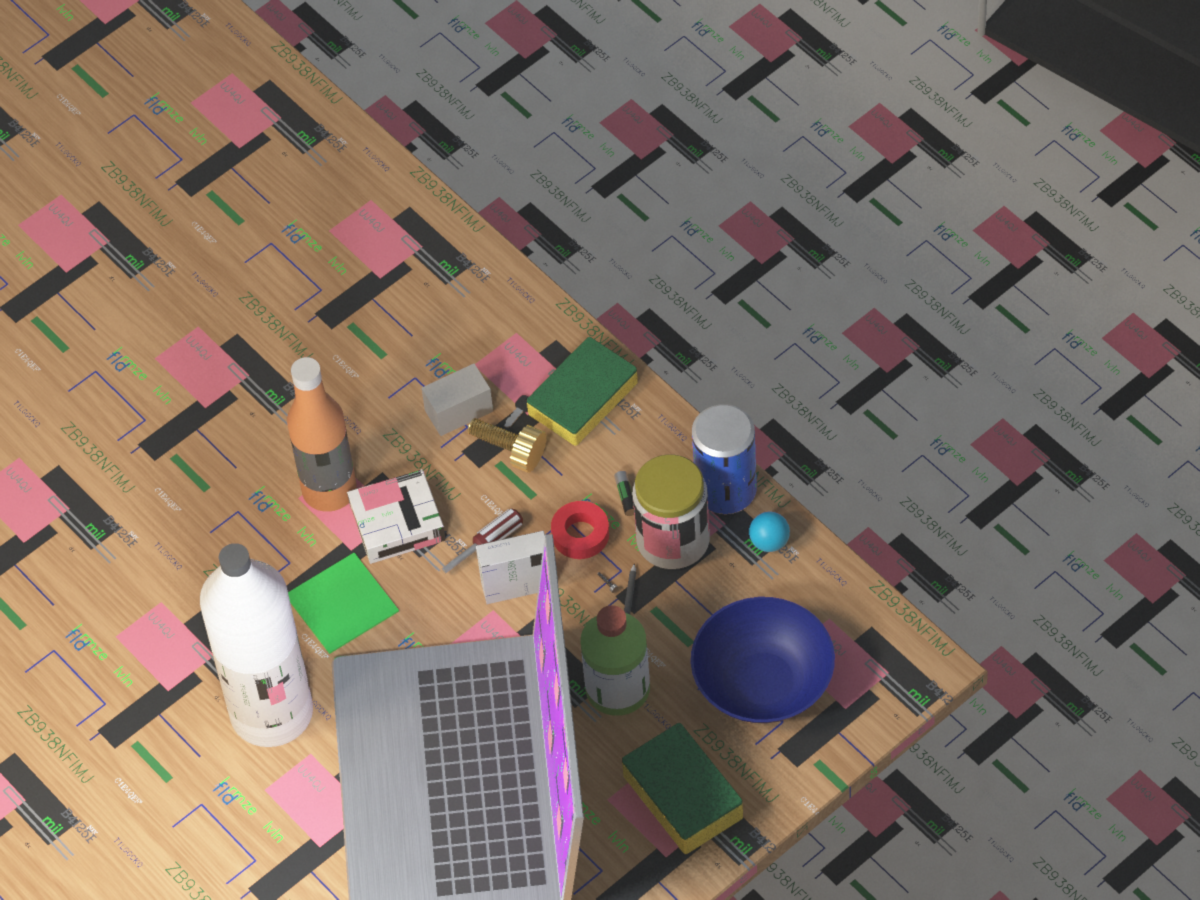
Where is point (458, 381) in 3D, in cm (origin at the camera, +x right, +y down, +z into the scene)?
(-15.3, -7.4, 441.6)

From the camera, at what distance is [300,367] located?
4.211 metres

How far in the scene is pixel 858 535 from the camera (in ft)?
17.277

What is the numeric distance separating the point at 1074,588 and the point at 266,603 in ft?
4.926

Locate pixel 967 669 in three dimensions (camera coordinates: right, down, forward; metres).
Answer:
(0.383, 0.229, 4.244)

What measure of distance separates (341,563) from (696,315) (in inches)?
48.27

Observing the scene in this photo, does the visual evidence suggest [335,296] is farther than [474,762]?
Yes

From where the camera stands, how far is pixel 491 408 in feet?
14.567

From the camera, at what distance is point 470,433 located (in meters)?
4.407

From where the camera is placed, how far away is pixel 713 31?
5.724 metres

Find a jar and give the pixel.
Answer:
(671, 511)

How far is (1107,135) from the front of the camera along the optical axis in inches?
220.16

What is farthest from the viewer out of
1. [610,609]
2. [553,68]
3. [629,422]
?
[553,68]

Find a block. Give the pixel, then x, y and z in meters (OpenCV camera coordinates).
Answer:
(457, 399), at (-0.154, -0.055, 4.403)

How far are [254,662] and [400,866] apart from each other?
260mm

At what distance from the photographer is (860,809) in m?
5.052

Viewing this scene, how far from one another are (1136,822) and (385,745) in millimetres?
1207

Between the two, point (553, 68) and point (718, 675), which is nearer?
point (718, 675)

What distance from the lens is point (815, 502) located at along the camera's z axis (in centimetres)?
529.6
